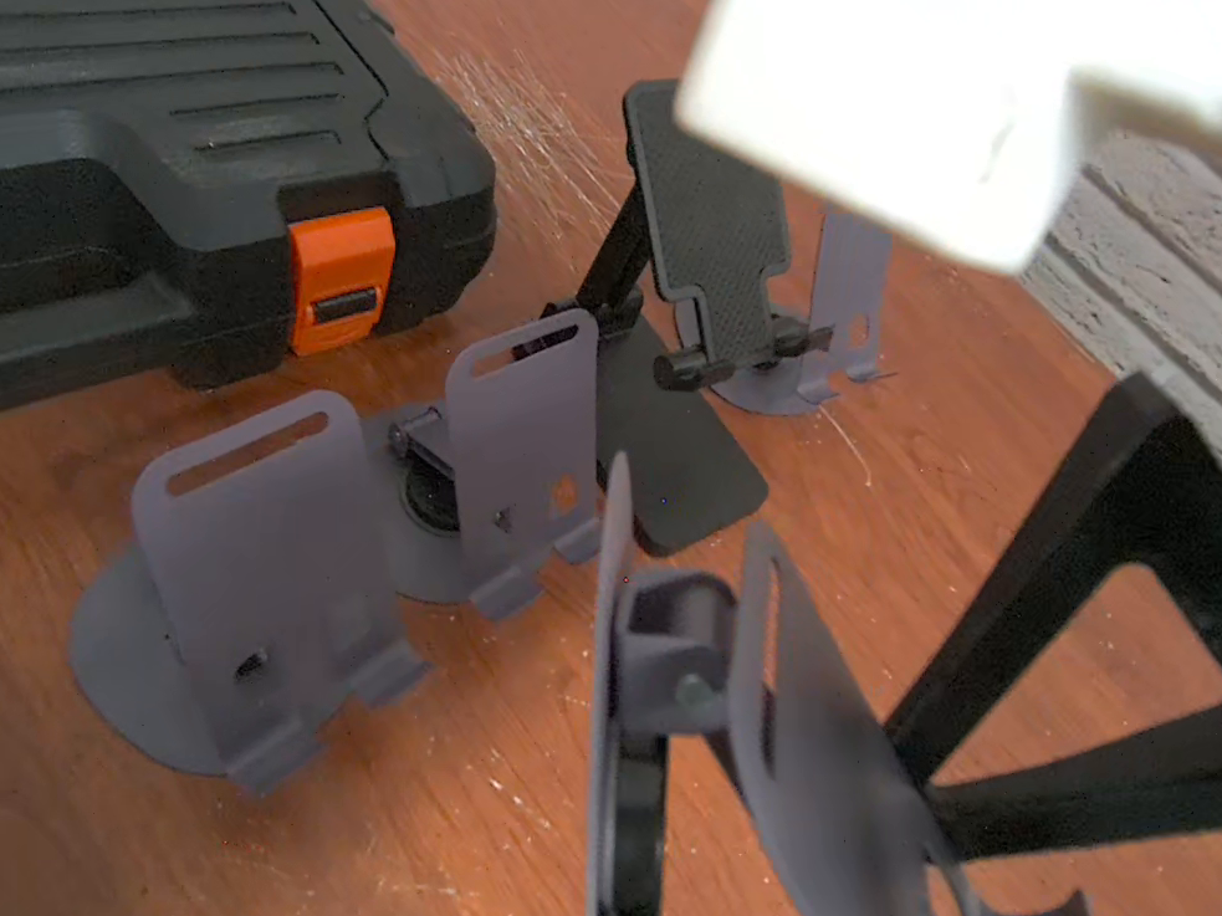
The width across the orange latch at (344, 247) works out to 3.2 centimetres.
